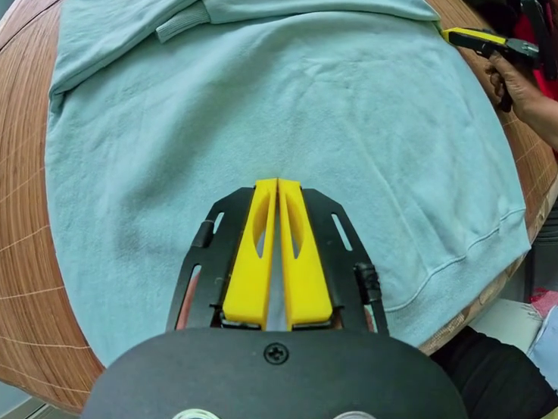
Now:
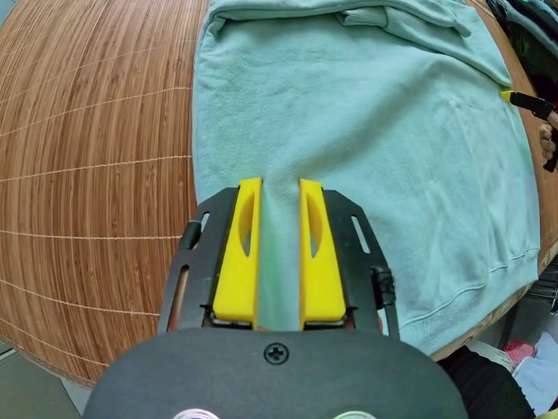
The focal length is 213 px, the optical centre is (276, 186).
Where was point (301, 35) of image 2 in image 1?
[120, 76]
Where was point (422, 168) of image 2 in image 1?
[255, 173]
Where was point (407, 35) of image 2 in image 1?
[239, 16]
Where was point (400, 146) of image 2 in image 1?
[219, 156]
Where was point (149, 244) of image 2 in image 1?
[51, 294]
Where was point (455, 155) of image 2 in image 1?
[320, 136]
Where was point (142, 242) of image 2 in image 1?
[48, 293]
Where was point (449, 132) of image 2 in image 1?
[307, 109]
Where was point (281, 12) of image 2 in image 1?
[99, 63]
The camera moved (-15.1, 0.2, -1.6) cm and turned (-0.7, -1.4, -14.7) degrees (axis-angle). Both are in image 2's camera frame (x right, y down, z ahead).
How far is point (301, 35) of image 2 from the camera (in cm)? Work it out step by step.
Same point in image 1: (120, 76)
Lens distortion: too large to triangulate
Estimated depth ≈ 18.8 cm
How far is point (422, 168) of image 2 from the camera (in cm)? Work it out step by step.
Same point in image 1: (255, 173)
Lens distortion: too large to triangulate
Estimated depth ≈ 17.9 cm
